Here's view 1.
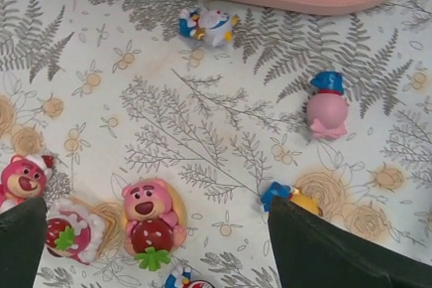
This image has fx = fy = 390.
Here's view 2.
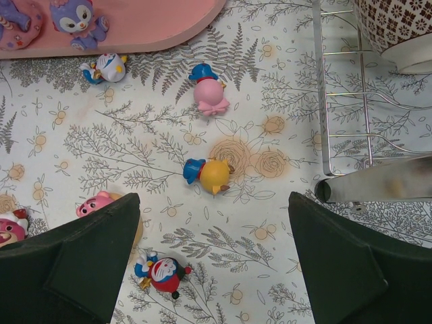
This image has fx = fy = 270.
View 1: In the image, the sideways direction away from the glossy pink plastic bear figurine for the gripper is left.
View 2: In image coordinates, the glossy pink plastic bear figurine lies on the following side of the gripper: left.
